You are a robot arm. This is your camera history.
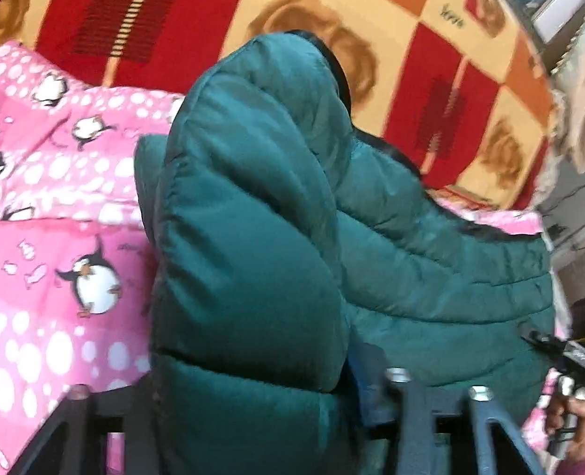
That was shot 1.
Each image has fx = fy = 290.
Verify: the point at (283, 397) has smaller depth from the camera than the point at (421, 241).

yes

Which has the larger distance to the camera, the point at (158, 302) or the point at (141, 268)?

the point at (141, 268)

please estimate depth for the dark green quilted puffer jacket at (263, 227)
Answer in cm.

8.8 cm

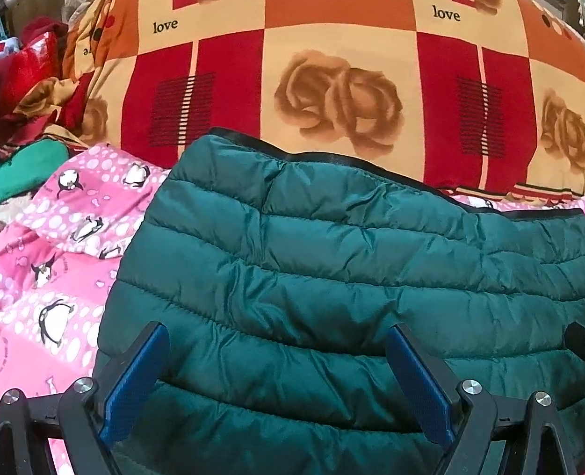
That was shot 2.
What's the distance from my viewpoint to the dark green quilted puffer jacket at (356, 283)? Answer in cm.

15.6 cm

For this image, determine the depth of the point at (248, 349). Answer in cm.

13.0 cm

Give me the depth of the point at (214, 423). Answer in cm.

10.2 cm

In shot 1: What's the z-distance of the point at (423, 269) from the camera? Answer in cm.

16.8 cm

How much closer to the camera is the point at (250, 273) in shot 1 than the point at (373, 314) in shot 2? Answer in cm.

6.3 cm

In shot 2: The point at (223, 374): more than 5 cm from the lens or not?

yes

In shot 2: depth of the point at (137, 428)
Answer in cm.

9.6 cm

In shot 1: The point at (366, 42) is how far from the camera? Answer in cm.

34.0 cm

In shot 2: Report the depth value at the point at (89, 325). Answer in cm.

20.2 cm

